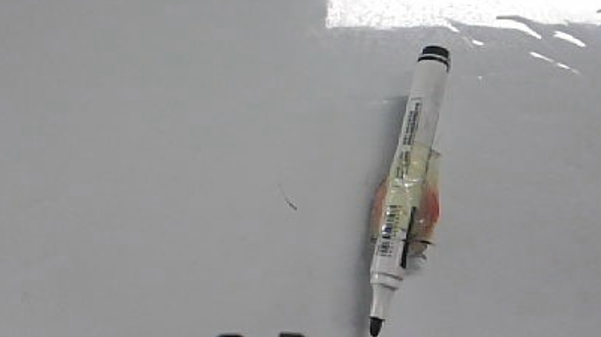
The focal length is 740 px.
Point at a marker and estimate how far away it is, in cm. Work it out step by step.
Position in the image: (415, 144)
Endpoints: (372, 334), (436, 46)
Span in the image = √((436 − 372)² + (334 − 46)²) = 295 px
Actual span ≈ 14.0 cm
Depth = focal length × actual span / span in the image = 740 × 14.0 / 295 = 35.1 cm
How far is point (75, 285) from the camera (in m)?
0.330
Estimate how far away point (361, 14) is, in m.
0.383
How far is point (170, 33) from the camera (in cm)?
37.6
